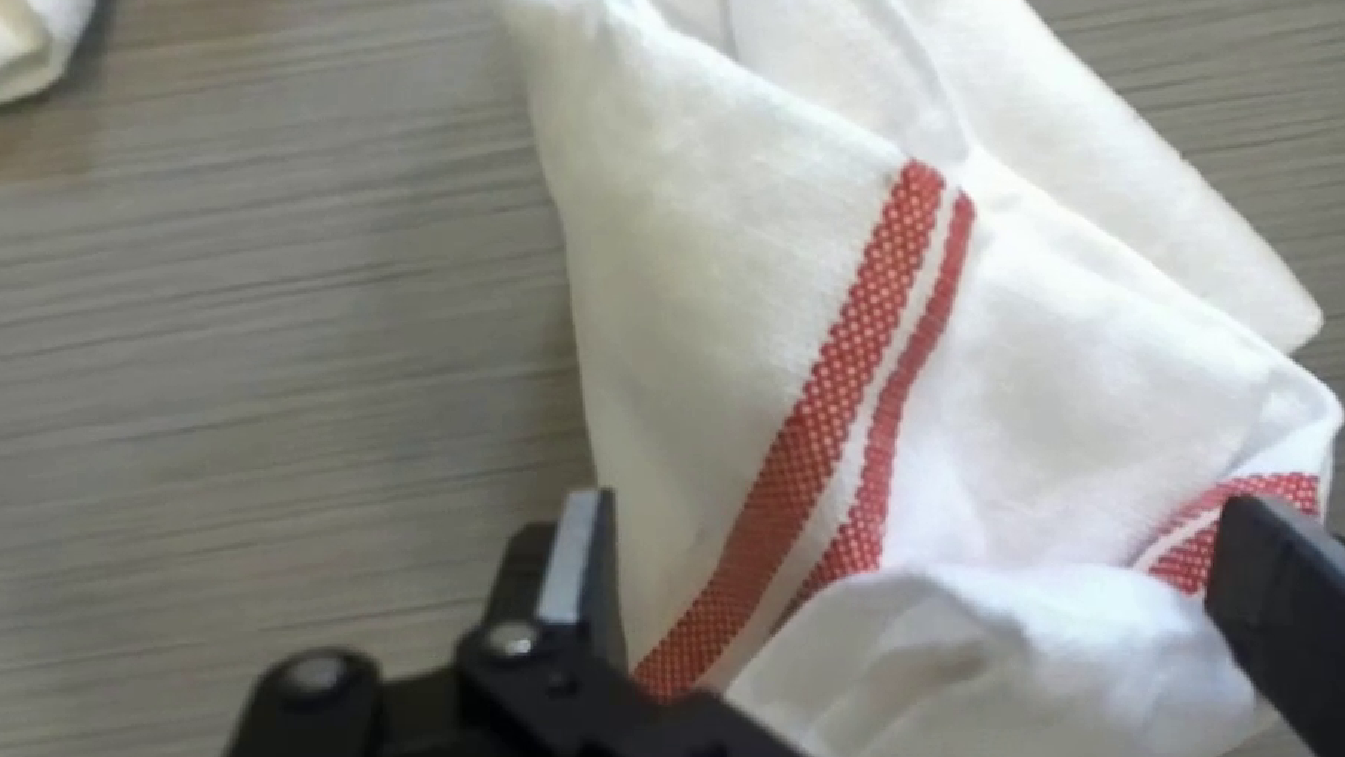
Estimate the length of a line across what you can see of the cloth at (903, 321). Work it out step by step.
True size ≈ 12.1 cm
Opposite edges: (584, 390), (1265, 245)
Size in pixels = √((1265 - 584)² + (390 - 245)²) = 696 px
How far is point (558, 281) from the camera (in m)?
0.203
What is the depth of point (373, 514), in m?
0.214
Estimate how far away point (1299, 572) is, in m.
0.141
